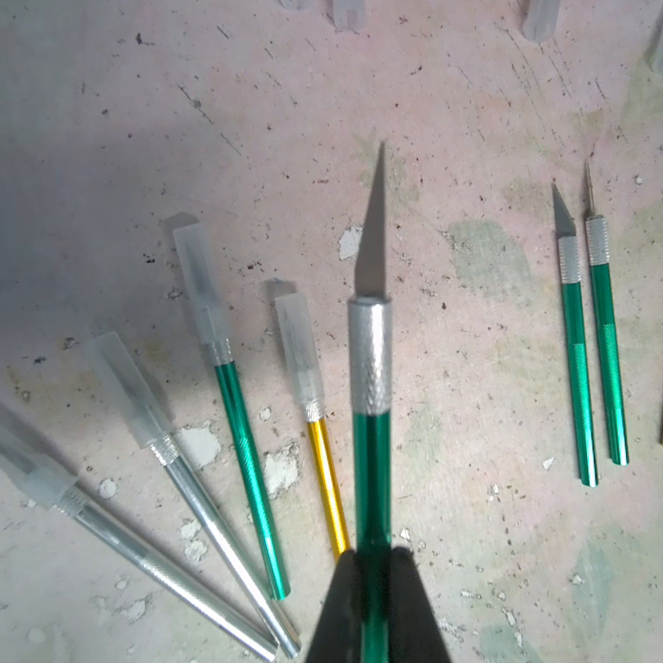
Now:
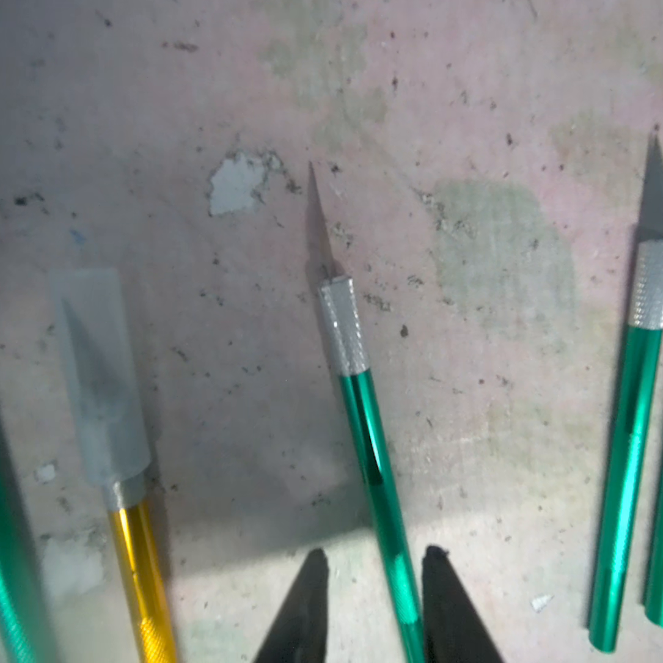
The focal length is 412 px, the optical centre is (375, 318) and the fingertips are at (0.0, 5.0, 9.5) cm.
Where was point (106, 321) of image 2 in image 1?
[295, 321]
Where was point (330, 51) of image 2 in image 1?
[389, 172]
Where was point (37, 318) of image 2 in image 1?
[259, 326]
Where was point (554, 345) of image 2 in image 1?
[524, 302]
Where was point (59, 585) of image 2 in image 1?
[274, 483]
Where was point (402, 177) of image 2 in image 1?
[431, 225]
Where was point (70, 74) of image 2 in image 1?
[271, 203]
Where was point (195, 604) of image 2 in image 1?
[349, 487]
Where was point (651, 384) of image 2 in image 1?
[581, 316]
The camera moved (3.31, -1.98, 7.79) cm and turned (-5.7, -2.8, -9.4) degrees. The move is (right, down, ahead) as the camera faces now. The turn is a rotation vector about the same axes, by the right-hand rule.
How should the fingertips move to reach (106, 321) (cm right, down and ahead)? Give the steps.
Match in image 1: (295, 321)
Lens distortion: small
Corrected for the turn = (295, 321) rotated by (5.7, 2.8, 9.4) degrees = (319, 269)
Parallax in x = 319 - 106 = 213 px
Pixels from centre = 319 - 375 = -56 px
Depth = (focal length * move right - pixels from centre * move ahead) / parallax = (412 * 3.31 - (-56) * 7.79) / 213 = (1363.72 - (-436.24)) / 213 = 1799.96 / 213 = 8.5 cm
Right of the camera = (x - centre x) * depth / focal length = (106 - 375) * 8.5 / 412 = -5.5 cm
Down from the camera = (y - centre y) * depth / focal length = (321 - 318) * 8.5 / 412 = 0.1 cm
Offset = (right, down, depth) - fingertips = (-5.5, 0.1, 8.5) - (0.0, 5.0, 9.5) = (-5.5, -4.9, -1.0) cm
If I closed now, would that point be between the fingertips? no
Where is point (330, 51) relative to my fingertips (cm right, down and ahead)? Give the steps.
Match in image 1: (389, 172)
Lens distortion: small
Corrected for the turn = (389, 172) rotated by (5.7, 2.8, 9.4) degrees = (438, 130)
Parallax in x = 438 - 330 = 108 px
Pixels from centre = 438 - 375 = 63 px
Depth = (focal length * move right - pixels from centre * move ahead) / parallax = (412 * 3.31 - 63 * 7.79) / 108 = (1363.72 - 490.77) / 108 = 872.95 / 108 = 8.1 cm
Right of the camera ≈ -0.9 cm
Down from the camera ≈ -4.9 cm
Offset = (right, down, depth) - fingertips = (-0.9, -4.9, 8.1) - (0.0, 5.0, 9.5) = (-0.9, -9.9, -1.4) cm
If I closed now, would that point be between the fingertips? no
